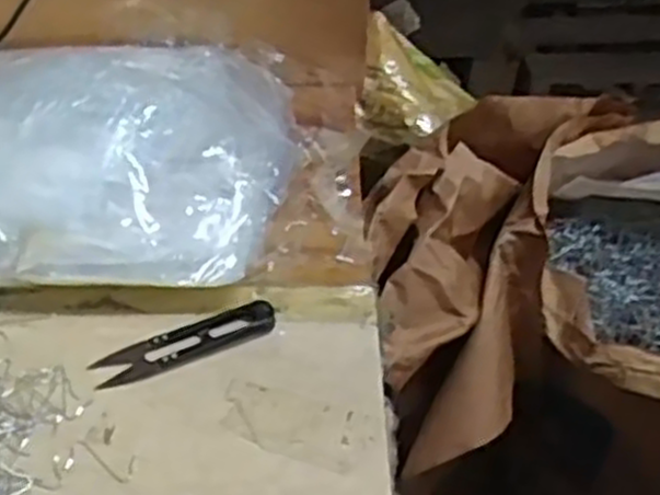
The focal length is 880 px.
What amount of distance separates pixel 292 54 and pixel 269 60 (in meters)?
0.033

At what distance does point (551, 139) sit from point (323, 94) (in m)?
0.175

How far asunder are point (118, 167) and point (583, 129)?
375mm

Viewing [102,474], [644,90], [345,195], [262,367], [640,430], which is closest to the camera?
[102,474]

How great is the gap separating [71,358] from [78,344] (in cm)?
1.0

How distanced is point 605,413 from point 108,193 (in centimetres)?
37.1

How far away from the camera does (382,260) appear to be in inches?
23.10

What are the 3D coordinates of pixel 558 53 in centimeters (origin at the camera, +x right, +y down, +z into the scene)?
(42.9, -36.9, 172.4)

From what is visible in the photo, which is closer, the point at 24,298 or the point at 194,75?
the point at 24,298

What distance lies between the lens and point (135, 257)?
18.76 inches

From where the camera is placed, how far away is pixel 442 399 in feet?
2.000

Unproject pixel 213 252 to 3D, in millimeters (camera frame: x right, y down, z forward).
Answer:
(-65, 3, 483)

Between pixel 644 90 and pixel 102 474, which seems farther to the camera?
pixel 644 90

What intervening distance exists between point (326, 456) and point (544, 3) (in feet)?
4.896

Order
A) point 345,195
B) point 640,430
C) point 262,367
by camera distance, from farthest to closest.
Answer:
point 640,430 → point 345,195 → point 262,367

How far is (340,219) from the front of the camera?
1.783 ft

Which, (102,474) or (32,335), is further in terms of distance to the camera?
(32,335)

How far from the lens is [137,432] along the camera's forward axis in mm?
437

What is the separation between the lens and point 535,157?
0.686 meters

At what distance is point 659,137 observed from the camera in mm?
712

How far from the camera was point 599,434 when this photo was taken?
642 millimetres

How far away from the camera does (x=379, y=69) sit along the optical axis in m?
0.706

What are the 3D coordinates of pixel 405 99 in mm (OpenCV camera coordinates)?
(59, -118, 706)
